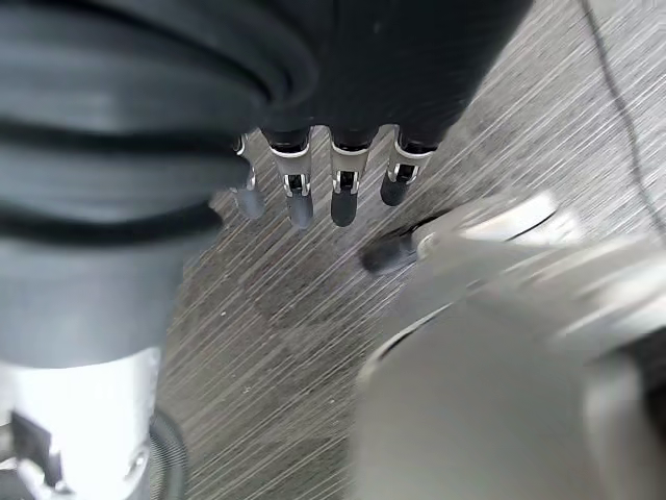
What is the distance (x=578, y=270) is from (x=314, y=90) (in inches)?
6.60

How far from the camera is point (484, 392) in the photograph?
0.452ft

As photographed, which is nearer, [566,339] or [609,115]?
[566,339]

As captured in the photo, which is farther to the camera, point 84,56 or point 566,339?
point 566,339

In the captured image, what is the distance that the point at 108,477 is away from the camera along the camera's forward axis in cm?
9.3

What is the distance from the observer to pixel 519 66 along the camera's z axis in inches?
19.93

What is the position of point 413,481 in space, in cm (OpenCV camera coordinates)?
(3.8, 8.3, 12.9)

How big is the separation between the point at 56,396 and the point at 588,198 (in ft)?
2.16

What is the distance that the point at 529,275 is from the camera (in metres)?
0.18

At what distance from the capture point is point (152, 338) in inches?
2.68

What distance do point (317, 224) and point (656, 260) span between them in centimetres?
50.5

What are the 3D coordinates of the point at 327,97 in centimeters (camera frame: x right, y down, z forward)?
(0.3, -3.8, 7.3)

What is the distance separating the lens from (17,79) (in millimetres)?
37

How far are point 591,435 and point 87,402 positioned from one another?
13.7cm

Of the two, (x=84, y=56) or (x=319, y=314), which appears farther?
(x=319, y=314)

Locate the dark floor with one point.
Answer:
(282, 345)

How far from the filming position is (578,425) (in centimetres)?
10.4

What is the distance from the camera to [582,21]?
476 mm
